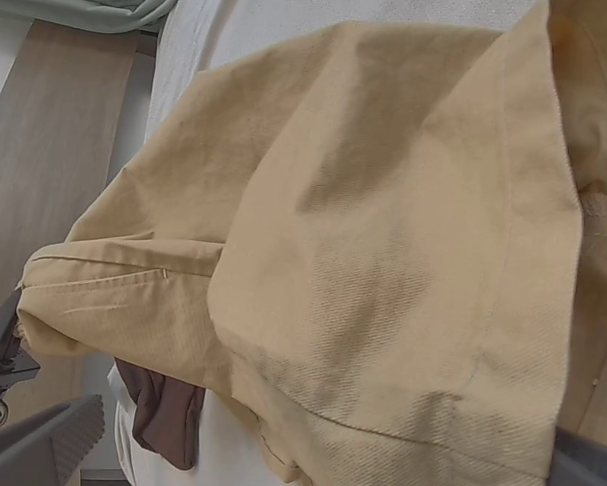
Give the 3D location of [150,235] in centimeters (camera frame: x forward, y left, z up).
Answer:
(28.6, 12.1, 0.5)

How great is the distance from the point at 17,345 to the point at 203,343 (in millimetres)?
205

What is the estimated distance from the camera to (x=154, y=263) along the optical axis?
0.246m

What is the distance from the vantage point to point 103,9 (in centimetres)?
100.3

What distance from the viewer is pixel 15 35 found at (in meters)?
0.990

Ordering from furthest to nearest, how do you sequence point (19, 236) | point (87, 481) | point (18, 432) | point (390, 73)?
point (19, 236), point (87, 481), point (390, 73), point (18, 432)

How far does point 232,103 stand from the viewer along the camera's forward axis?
21.5cm

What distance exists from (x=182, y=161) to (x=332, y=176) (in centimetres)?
16.4

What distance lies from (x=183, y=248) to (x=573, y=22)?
23.2 cm

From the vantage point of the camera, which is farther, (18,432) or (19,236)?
(19,236)

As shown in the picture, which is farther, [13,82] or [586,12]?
[13,82]

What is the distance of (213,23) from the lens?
20.68 inches

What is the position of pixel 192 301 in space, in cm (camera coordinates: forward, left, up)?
(24.7, 7.3, -4.0)

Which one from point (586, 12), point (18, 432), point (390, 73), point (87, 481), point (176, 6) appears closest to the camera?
point (18, 432)

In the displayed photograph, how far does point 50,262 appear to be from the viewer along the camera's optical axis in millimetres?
257

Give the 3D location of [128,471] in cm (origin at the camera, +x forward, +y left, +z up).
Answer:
(72.4, 37.7, -51.2)

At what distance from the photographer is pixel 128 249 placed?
246mm

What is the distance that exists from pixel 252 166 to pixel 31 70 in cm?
122.1

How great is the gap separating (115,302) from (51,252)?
72 millimetres

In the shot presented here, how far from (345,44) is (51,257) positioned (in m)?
0.259

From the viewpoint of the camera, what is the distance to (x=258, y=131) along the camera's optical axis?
212 mm

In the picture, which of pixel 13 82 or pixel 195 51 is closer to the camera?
pixel 195 51

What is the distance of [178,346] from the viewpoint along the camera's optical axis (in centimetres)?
24.5
